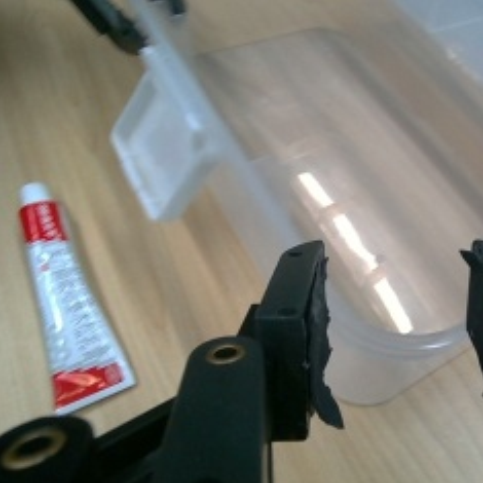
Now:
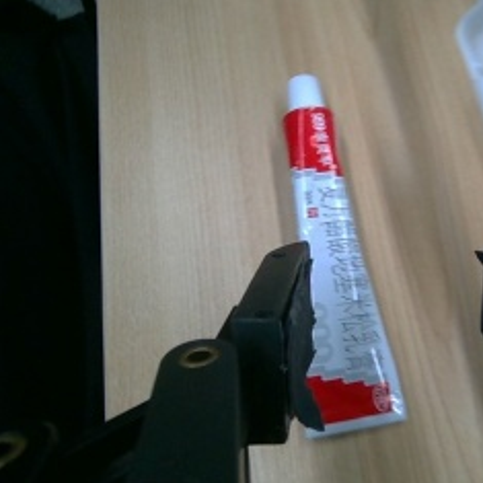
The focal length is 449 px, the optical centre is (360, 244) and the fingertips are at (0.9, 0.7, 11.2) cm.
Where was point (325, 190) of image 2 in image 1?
[53, 251]
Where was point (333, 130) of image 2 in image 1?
[59, 214]
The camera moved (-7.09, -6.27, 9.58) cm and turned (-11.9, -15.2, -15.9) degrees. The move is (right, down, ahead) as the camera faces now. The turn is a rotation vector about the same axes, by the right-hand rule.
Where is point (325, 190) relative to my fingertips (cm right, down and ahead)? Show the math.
Match in image 1: (53, 251)
Lens distortion: small
Corrected for the turn = (53, 251) rotated by (11.9, 15.2, 15.9) degrees = (217, 101)
Parallax in x = 217 - 325 = -108 px
Pixels from centre = 217 - 360 = -143 px
Depth = (focal length * move right - pixels from centre * move ahead) / parallax = (449 * (-7.09) - (-143) * 9.58) / (-108) = (-3183.41 - (-1369.94)) / (-108) = -1813.47 / (-108) = 16.8 cm
Right of the camera = (x - centre x) * depth / focal length = (325 - 360) * 16.8 / 449 = -1.3 cm
Down from the camera = (y - centre y) * depth / focal length = (190 - 244) * 16.8 / 449 = -2.0 cm
Offset = (right, down, depth) - fingertips = (-1.3, -2.0, 16.8) - (0.9, 0.7, 11.2) = (-2.2, -2.7, 5.6) cm
Between the fingers? no
